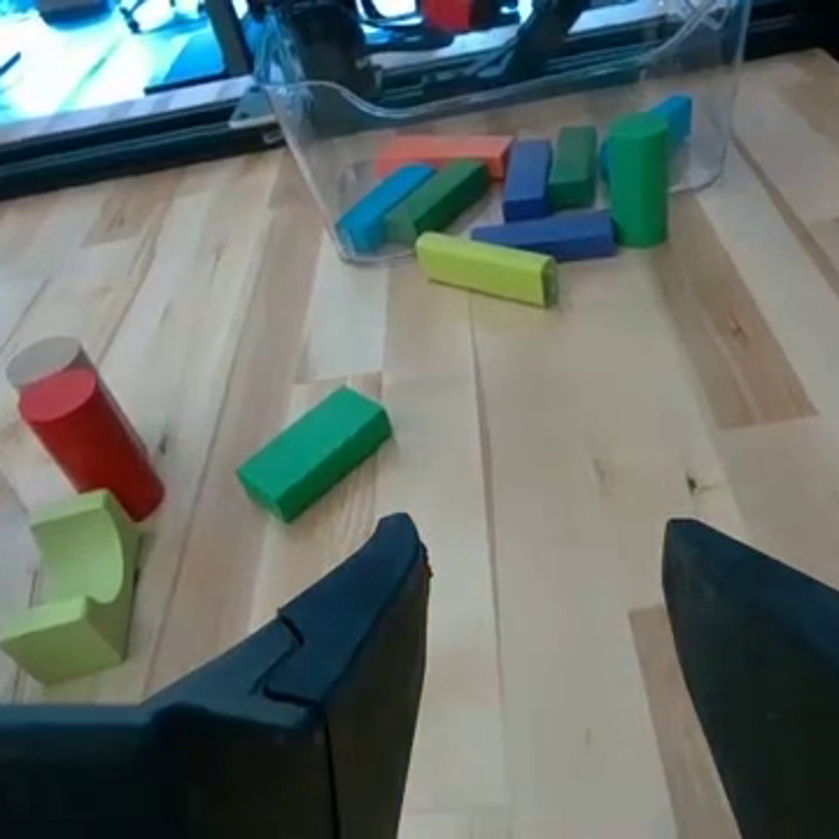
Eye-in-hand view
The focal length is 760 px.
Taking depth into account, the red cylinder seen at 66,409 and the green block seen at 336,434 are 10.0 centimetres apart.
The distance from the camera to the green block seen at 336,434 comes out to 31.0 centimetres.
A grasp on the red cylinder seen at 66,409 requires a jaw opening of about 2.8 centimetres.
